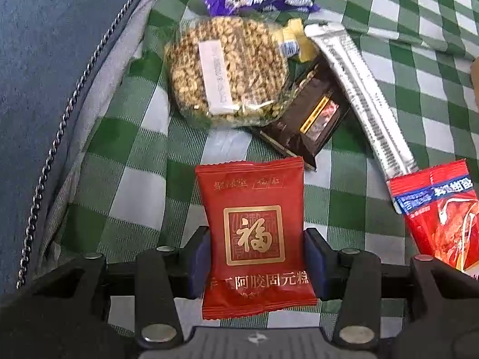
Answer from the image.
Locate the dark chocolate packet and estimate the distance from the camera (m).
Answer:
x=308, y=119, 0.238 m
Where in the image do you see the dark red square snack packet, and how far from the camera (in m)?
Answer:
x=255, y=213, 0.148 m
